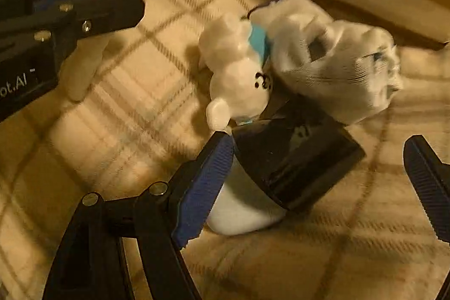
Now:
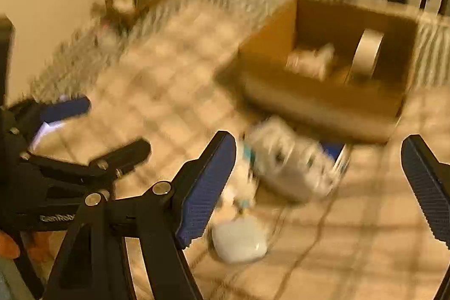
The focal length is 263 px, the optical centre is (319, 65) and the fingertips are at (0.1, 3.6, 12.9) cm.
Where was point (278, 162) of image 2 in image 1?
[315, 54]
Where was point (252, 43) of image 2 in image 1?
out of view
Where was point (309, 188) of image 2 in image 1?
[367, 97]
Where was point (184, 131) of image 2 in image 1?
[164, 7]
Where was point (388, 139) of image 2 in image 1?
[447, 44]
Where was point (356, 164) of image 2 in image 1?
[411, 72]
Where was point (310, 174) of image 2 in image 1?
[375, 74]
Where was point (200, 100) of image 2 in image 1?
out of view
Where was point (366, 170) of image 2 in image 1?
[428, 82]
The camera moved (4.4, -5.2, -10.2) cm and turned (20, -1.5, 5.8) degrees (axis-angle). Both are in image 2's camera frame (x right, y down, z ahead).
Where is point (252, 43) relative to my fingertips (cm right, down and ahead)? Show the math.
In image 1: out of view, so can't triangulate
Depth: about 35.9 cm
Right of the camera: about -9.3 cm
Down from the camera: about -3.1 cm
From the fingertips = (right, down, depth) - fingertips = (-9.3, -3.1, 35.9) - (0.1, 3.6, 12.9) = (-9.4, -6.7, 23.0) cm
Is that point where the fingertips would close? no
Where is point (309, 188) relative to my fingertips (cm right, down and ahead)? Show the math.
In image 1: (367, 97)
Lens distortion: noticeable, but triangulation still works here
With the camera's turn undone = (367, 97) rotated by (-20, 1.5, -5.8) degrees = (388, 193)
Shift in x = 388 - 309 = 79 px
Pixels from centre = 388 - 319 = 69 px
Depth = (focal length * move right - pixels from centre * move ahead) / shift = (263 * 4.4 - 69 * (-10.2)) / 79 = (1157.2 - (-703.8)) / 79 = 1861 / 79 = 23.6 cm
Right of the camera: about -1.0 cm
Down from the camera: about 12.1 cm
From the fingertips = (right, down, depth) - fingertips = (-1.0, 12.1, 23.6) - (0.1, 3.6, 12.9) = (-1.1, 8.5, 10.7) cm
Is that point where the fingertips would close? no
